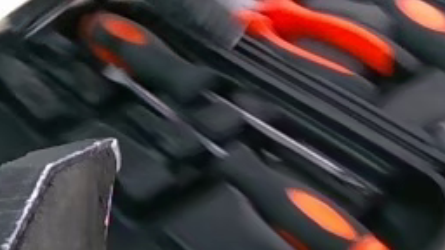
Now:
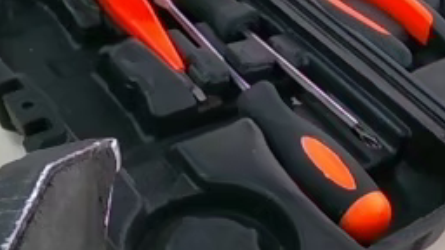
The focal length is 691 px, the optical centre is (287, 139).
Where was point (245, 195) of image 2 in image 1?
out of view
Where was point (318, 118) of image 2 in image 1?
[299, 172]
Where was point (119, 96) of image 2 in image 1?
hidden
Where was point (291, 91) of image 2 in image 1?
[266, 148]
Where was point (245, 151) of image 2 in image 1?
[234, 221]
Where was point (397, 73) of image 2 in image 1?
[365, 110]
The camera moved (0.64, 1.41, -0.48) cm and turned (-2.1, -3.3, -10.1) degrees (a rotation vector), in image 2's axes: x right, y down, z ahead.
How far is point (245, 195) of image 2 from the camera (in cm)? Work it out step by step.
In image 1: out of view, so can't triangulate
Depth by eye ≈ 25.0 cm
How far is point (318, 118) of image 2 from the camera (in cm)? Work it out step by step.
In image 1: (299, 172)
Lens distortion: small
Without the rotation = (299, 172) rotated by (2.1, 3.3, 10.1) degrees = (335, 152)
Parallax in y = 152 - 118 = 34 px
Pixels from centre = 152 - 139 = 13 px
Depth = (focal length * move down - pixels from centre * move ahead) / parallax = (691 * 1.41 - 13 * (-0.48)) / 34 = (974.31 - (-6.24)) / 34 = 980.55 / 34 = 28.8 cm
